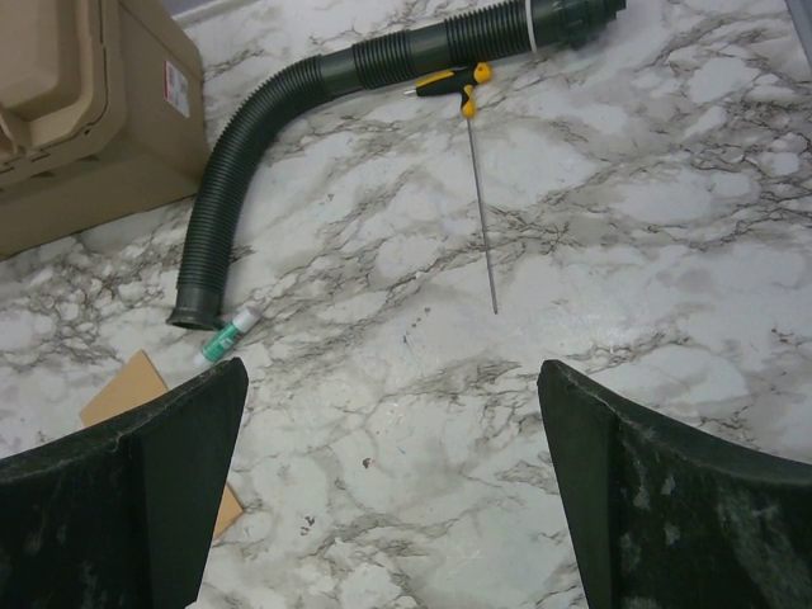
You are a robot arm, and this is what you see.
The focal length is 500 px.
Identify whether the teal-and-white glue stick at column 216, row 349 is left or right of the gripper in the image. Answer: Left.
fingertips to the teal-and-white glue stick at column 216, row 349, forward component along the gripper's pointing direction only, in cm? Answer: 22.2 centimetres.
